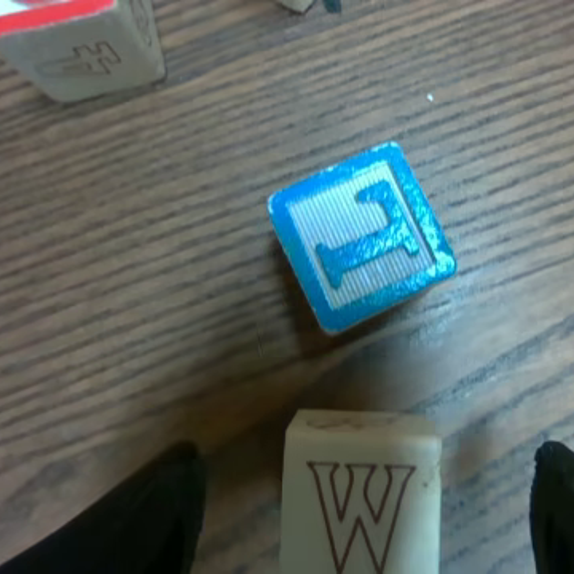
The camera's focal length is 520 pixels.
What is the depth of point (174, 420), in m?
0.127
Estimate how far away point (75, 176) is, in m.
0.133
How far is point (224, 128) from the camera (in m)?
0.134
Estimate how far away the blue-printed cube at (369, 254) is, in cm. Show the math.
Physical size ≈ 3.0 cm
Endpoints: (329, 169), (394, 305)
Size in pixels = √((394 - 329)² + (305 - 169)²) = 151 px
Distance = focal length · physical size / size in pixels = 520 · 3.0 / 151 = 10.3 cm
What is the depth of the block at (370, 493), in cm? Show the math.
Physical size ≈ 2.9 cm
Endpoints: (283, 491), (441, 495)
Size in pixels = √((441 - 283)² + (495 - 491)²) = 158 px
Distance = focal length · physical size / size in pixels = 520 · 2.9 / 158 = 9.5 cm
